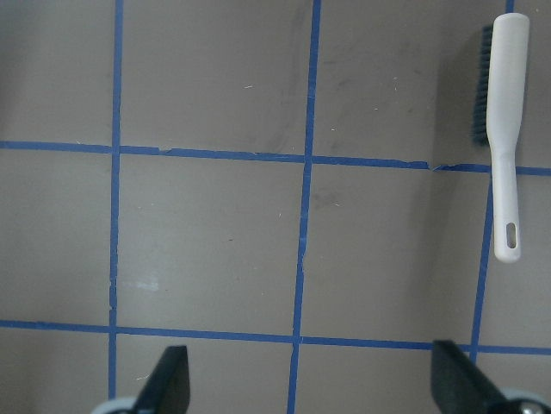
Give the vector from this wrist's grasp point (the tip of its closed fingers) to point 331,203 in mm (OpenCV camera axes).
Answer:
(59, -63, 353)

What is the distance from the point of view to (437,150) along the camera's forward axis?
505 millimetres

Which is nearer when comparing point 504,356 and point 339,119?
point 339,119

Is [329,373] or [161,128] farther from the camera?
[329,373]

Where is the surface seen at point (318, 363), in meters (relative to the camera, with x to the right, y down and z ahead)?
(0.056, 0.208, 0.538)

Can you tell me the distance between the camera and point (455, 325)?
0.531 metres

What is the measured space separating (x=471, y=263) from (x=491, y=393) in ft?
1.493

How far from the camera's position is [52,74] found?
0.497m

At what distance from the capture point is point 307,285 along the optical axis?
526 mm

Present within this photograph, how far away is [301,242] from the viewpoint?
1.703 ft

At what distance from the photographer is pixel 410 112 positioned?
1.640 feet

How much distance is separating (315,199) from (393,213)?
0.332 ft

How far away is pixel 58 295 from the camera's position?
529 mm

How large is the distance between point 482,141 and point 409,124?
9.5 cm

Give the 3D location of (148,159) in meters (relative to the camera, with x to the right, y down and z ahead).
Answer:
(-0.163, -0.063, 0.508)

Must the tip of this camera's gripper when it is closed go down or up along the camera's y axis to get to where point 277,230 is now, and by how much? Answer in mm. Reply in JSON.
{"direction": "up", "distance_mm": 29}

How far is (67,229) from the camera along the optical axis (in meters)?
0.519

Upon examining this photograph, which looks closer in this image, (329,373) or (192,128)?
(192,128)

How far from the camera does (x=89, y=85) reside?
49.8 cm

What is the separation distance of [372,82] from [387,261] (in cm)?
22.9

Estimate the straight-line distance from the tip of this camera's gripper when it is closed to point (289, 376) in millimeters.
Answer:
416

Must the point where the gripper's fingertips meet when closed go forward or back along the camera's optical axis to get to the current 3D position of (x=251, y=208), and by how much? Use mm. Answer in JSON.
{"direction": "forward", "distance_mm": 354}

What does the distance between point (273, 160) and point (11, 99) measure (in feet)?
1.110

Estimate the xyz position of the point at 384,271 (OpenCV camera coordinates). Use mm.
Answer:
(141, 82, 523)

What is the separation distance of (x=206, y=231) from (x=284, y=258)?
0.353 ft
